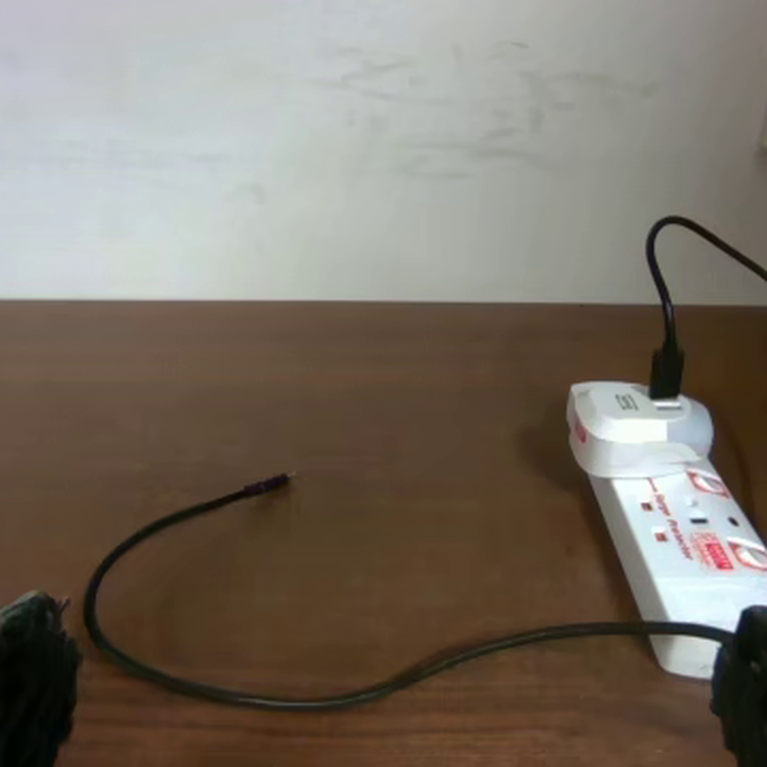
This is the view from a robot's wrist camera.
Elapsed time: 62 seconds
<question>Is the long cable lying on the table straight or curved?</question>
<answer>Curved</answer>
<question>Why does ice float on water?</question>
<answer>Ice is less dense than liquid water.</answer>
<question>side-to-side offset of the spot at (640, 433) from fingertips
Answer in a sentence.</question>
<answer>The lateral shift required before the jaws line up with the spot at (640, 433) is 0.120 meters right.</answer>
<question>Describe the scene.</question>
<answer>A black cable lies in a curve across a brown wooden surface, with one end loose. On the right is a white power strip with a white adapter plugged in and another black cable rising from it. Behind the surface is a pale, scuffed wall, and dark gripper tips show at the lower corners.</answer>
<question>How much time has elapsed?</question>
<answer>62 seconds</answer>
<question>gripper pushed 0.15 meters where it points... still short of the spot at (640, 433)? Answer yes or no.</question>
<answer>Yes</answer>
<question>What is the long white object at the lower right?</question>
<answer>A surge protector power strip</answer>
